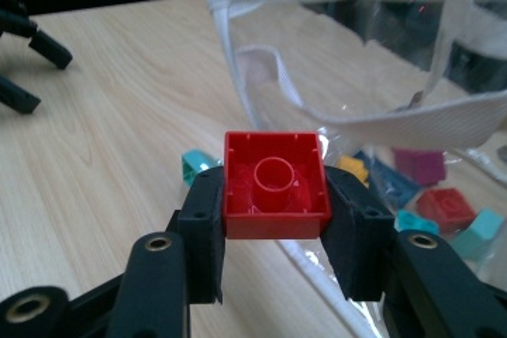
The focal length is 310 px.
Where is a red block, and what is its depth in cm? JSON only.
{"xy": [275, 196], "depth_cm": 9.3}
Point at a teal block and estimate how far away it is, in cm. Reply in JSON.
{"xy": [199, 161], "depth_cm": 24.1}
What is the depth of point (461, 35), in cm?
22.8
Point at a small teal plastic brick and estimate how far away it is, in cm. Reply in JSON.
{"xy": [471, 242], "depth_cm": 23.7}
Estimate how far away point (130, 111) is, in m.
0.317
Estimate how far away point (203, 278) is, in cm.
7.5
